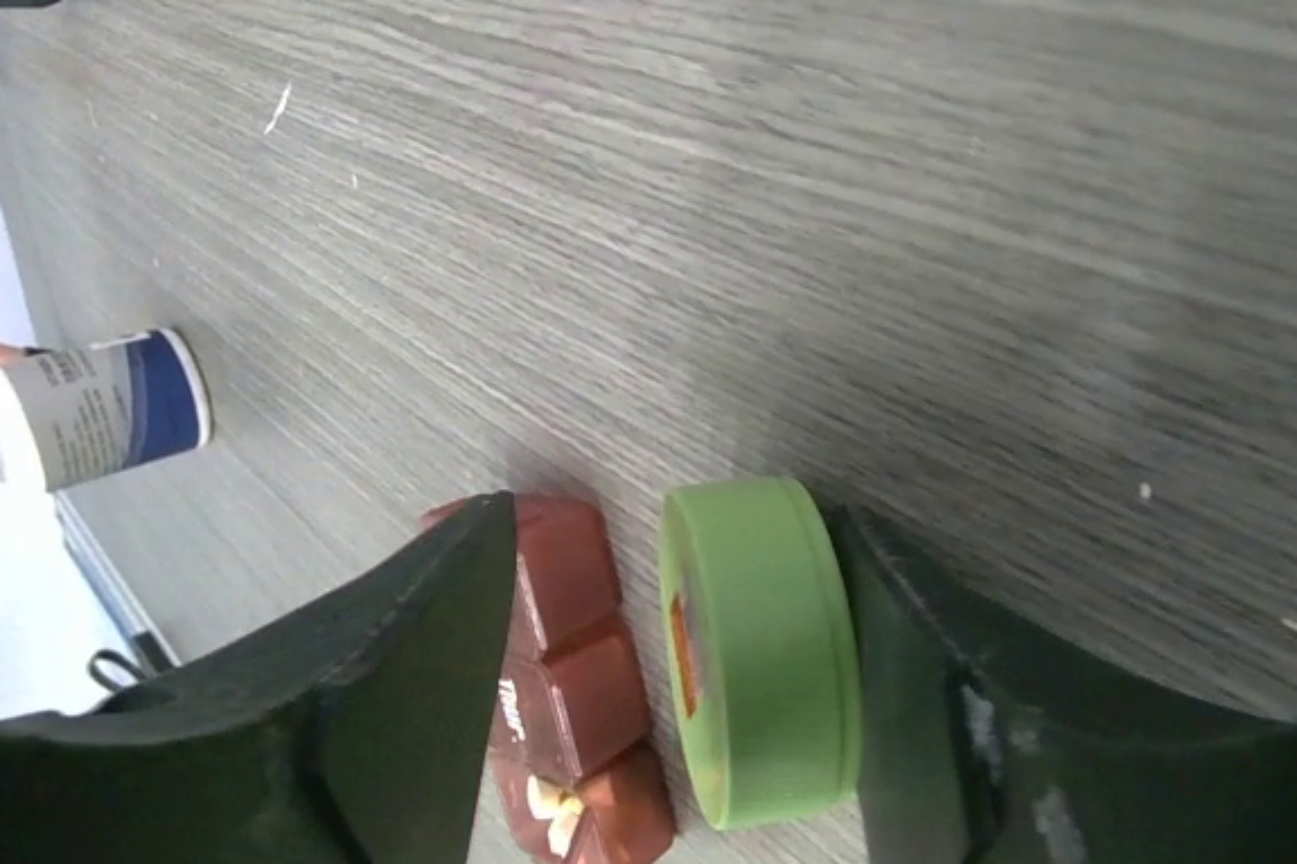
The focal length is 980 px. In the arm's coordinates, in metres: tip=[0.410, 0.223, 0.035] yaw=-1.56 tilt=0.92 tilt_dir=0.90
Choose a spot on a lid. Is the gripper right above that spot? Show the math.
Lid: pixel (763, 644)
Going straight down, the gripper lands at: (666, 521)
Offset right in the picture ≈ 0.029 m
Offset up in the picture ≈ -0.003 m
Picture right, in the arm's axes = (cos(yaw), sin(yaw)) = (cos(-1.56), sin(-1.56)) = (0.011, -1.000)
Picture up, in the arm's axes = (-sin(yaw), cos(yaw)) = (1.000, 0.011)
Move = offset right × picture right + offset up × picture up = 0.029 × (0.011, -1.000) + (-0.003) × (1.000, 0.011) = (-0.003, -0.029) m
Goal = tip + move = (0.410, 0.223) + (-0.003, -0.029) = (0.407, 0.194) m
Distance to move = √((-0.003)² + (-0.029)²) = 0.029 m
Lined up (within 0.02 m)? 0.029 ≥ 0.02, so no
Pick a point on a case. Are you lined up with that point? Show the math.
Case: pixel (571, 644)
Going straight down, the gripper lands at: (666, 521)
Offset right in the picture ≈ -0.037 m
Offset up in the picture ≈ -0.045 m
Picture right, in the arm's axes = (cos(yaw), sin(yaw)) = (cos(-1.56), sin(-1.56)) = (0.011, -1.000)
Picture up, in the arm's axes = (-sin(yaw), cos(yaw)) = (1.000, 0.011)
Move = offset right × picture right + offset up × picture up = -0.037 × (0.011, -1.000) + (-0.045) × (1.000, 0.011) = (-0.045, 0.037) m
Goal = tip + move = (0.410, 0.223) + (-0.045, 0.037) = (0.365, 0.260) m
Distance to move = √((-0.045)² + 0.037²) = 0.058 m
Lined up (within 0.02 m)? 0.058 ≥ 0.02, so no
